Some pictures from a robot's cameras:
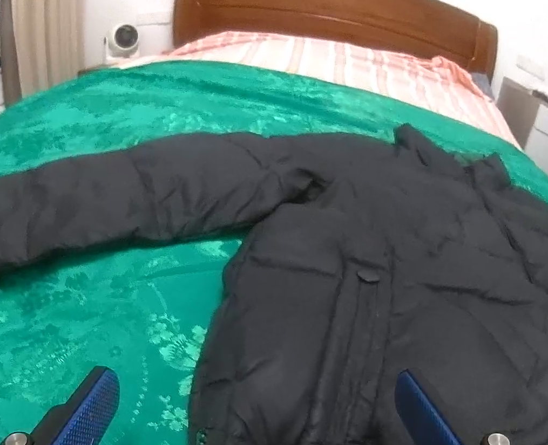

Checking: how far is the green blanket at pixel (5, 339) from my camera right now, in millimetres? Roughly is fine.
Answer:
159
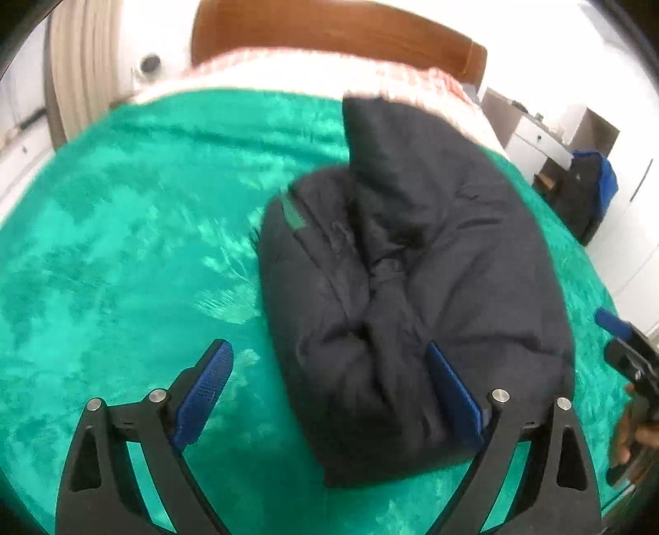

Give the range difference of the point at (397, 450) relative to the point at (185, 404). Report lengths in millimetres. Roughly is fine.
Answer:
39
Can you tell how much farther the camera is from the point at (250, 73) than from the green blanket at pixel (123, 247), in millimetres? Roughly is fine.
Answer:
673
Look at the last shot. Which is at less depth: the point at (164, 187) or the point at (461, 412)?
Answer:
point at (461, 412)
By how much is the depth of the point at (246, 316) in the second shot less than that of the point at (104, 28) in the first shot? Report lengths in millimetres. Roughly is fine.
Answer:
1573
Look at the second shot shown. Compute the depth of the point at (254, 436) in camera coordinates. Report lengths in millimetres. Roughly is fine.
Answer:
156
